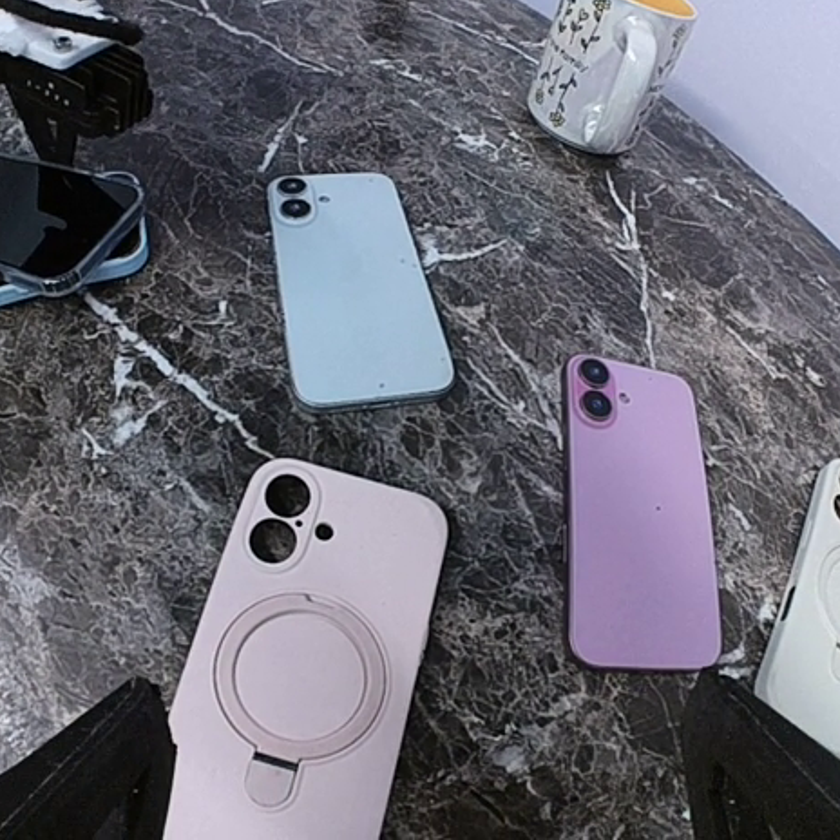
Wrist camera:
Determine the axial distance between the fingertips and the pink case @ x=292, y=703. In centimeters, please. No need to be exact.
Roughly 6 cm
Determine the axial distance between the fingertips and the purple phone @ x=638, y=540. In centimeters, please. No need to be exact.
Roughly 13 cm
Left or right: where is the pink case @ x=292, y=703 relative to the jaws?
Left
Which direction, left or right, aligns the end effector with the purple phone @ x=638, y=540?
Right
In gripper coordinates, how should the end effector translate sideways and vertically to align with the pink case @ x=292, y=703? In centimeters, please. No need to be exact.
4 cm to the left; 8 cm down
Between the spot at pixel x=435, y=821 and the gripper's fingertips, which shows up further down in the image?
The spot at pixel x=435, y=821
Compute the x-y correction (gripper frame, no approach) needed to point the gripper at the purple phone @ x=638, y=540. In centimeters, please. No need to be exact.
9 cm to the right; 7 cm down
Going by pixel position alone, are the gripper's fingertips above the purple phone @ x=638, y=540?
No
